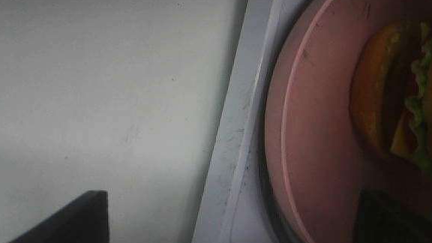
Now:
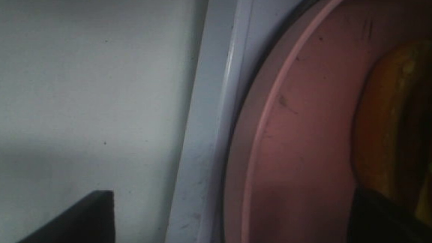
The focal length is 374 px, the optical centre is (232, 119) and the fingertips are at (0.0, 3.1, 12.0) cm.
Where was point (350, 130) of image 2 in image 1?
[349, 84]
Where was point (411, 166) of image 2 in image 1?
[391, 109]
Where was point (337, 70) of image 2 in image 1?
[343, 36]
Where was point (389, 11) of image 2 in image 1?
out of view
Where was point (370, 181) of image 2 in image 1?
[362, 120]
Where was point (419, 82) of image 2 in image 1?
[401, 49]
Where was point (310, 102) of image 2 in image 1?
[322, 57]
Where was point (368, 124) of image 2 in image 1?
[363, 79]
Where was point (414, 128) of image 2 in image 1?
[395, 83]
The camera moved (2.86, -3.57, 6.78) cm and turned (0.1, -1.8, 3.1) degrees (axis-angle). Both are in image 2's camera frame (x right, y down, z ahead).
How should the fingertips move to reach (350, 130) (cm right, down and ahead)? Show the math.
Match in image 1: (349, 84)
Lens distortion: small
Without the rotation = (349, 84) rotated by (-0.1, 1.8, -3.1) degrees = (360, 78)
Parallax in y = 78 - 130 = -52 px
Pixels from centre = 78 - 119 = -41 px
Depth = (focal length · move down - pixels from centre · move ahead) / parallax = (374 · (-3.57) - (-41) · 6.78) / (-52) = (-1335.18 - (-277.98)) / (-52) = -1057.2 / (-52) = 20.3 cm
Right of the camera = (x - centre x) · depth / focal length = (350 - 232) · 20.3 / 374 = 6.4 cm
Down from the camera = (y - centre y) · depth / focal length = (130 - 119) · 20.3 / 374 = 0.6 cm
Offset = (right, down, depth) - fingertips = (6.4, 0.6, 20.3) - (0.0, 3.1, 12.0) = (6.4, -2.5, 8.3) cm
Between the fingers? no
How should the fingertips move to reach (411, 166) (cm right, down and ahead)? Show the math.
Match in image 1: (391, 109)
Lens distortion: small
Without the rotation = (391, 109) rotated by (-0.1, 1.8, -3.1) degrees = (404, 100)
Parallax in y = 100 - 166 = -66 px
Pixels from centre = 100 - 119 = -19 px
Depth = (focal length · move down - pixels from centre · move ahead) / parallax = (374 · (-3.57) - (-19) · 6.78) / (-66) = (-1335.18 - (-128.82)) / (-66) = -1206.36 / (-66) = 18.3 cm
Right of the camera = (x - centre x) · depth / focal length = (411 - 232) · 18.3 / 374 = 8.8 cm
Down from the camera = (y - centre y) · depth / focal length = (166 - 119) · 18.3 / 374 = 2.3 cm
Offset = (right, down, depth) - fingertips = (8.8, 2.3, 18.3) - (0.0, 3.1, 12.0) = (8.8, -0.8, 6.3) cm
Between the fingers? no
